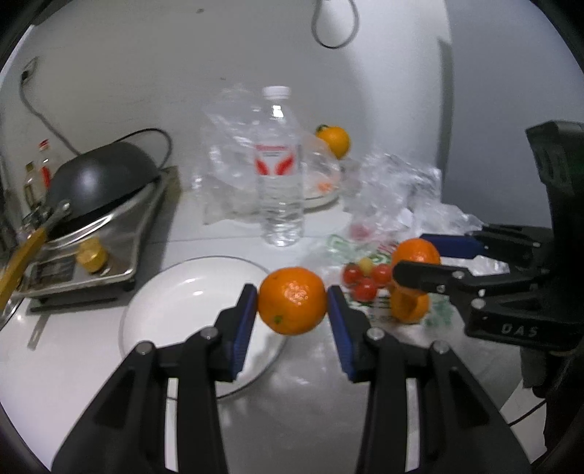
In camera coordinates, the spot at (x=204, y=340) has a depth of 7.1 cm.
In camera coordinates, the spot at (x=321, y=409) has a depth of 13.7 cm.
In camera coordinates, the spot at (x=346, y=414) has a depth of 13.1 cm.
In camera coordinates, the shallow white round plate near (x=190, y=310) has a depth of 22.1 cm.
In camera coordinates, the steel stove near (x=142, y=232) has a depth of 24.9 cm.
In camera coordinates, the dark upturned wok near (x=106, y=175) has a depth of 28.2 cm.
